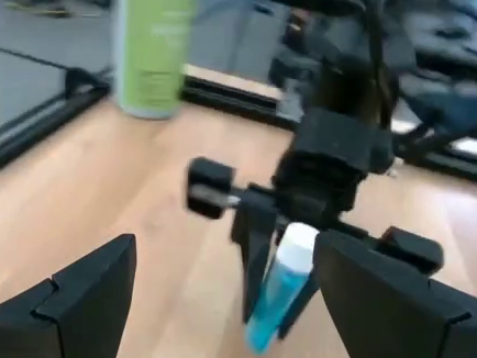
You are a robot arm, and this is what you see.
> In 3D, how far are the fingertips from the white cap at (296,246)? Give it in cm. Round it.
roughly 10cm
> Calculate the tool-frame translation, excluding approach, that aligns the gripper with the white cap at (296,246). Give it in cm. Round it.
right: 5cm / down: 5cm
